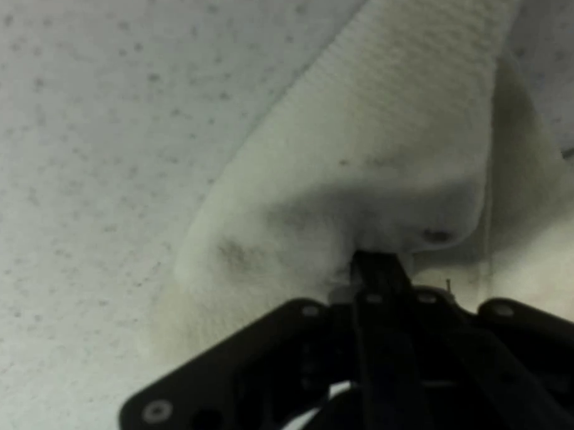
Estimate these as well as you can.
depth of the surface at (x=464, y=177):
14.4 centimetres
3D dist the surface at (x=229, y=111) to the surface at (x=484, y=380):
8.6 centimetres
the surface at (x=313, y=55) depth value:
11.4 centimetres
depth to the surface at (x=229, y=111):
12.1 centimetres
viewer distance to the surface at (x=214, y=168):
13.4 centimetres
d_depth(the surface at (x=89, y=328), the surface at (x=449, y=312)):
5.8 centimetres
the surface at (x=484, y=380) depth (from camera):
8.8 centimetres
